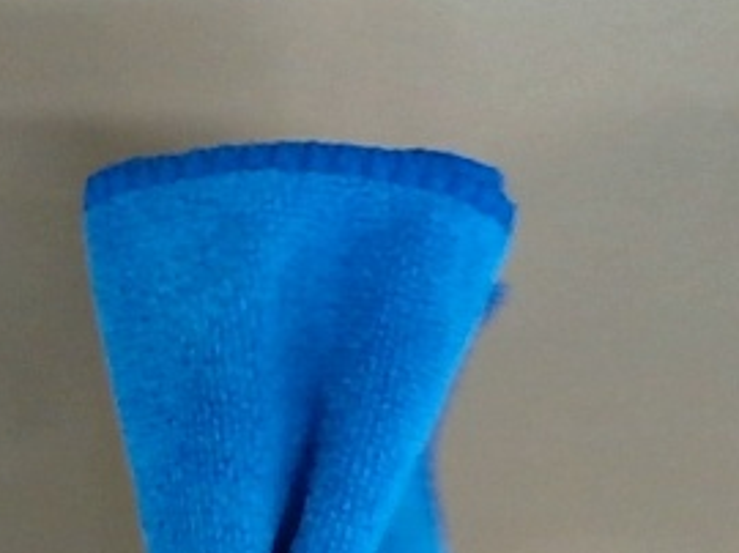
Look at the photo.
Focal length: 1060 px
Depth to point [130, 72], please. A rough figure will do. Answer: I'd estimate 30 cm.
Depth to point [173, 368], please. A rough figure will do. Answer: I'd estimate 15 cm.
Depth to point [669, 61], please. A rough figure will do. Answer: I'd estimate 31 cm.
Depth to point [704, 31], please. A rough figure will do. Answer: I'd estimate 31 cm.
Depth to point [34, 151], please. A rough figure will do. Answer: I'd estimate 30 cm.
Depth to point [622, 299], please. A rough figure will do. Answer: I'd estimate 33 cm.
